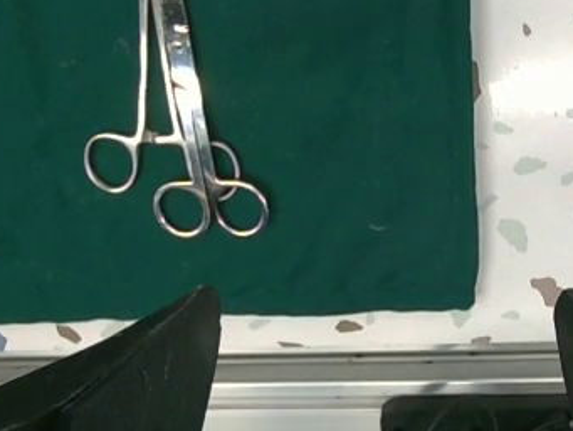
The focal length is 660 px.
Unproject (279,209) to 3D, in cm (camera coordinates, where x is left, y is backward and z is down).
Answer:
(0.2, -30.8, -0.3)

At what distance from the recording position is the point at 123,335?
11.8 centimetres

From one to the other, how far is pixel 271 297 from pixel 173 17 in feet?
0.444

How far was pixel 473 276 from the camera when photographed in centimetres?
30.2

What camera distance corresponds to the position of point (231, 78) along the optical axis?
0.944 feet

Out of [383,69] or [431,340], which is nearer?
[383,69]

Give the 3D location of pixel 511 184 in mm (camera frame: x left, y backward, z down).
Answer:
(-101, -286, -14)

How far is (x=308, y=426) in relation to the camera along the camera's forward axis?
36.5 cm

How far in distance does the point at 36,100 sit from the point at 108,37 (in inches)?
1.81

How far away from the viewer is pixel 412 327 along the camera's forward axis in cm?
32.7

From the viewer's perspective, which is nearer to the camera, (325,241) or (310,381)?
(325,241)

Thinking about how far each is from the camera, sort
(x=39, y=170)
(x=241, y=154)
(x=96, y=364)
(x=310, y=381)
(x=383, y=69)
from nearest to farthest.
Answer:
(x=96, y=364)
(x=383, y=69)
(x=241, y=154)
(x=39, y=170)
(x=310, y=381)

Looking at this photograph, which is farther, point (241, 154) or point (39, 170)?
point (39, 170)

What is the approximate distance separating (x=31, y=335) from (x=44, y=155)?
0.108m

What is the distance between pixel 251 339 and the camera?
13.72 inches

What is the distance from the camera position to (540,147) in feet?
0.906

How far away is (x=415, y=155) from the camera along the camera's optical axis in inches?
11.21

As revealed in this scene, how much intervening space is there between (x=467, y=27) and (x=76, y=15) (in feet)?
0.529

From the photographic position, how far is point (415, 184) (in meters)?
0.290

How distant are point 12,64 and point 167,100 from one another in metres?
0.068

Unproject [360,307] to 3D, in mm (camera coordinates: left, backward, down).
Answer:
(-36, -321, 45)

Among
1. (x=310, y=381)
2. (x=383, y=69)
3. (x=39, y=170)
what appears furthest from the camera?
(x=310, y=381)

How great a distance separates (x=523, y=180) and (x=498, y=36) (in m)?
0.065
